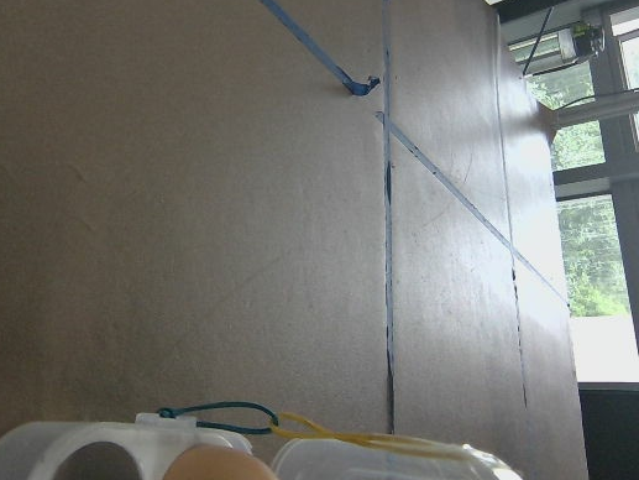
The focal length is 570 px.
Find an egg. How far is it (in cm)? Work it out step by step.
Position in the image: (209, 471)
Edge pixels: (166, 472), (272, 472)
Size in pixels = 272 - 166 = 106 px
True size ≈ 3.7 cm
Distance from the camera = focal length · true size / size in pixels = 570 · 3.7 / 106 = 19.9 cm
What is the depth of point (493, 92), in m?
0.87
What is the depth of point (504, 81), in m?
0.94
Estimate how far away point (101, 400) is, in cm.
22.1
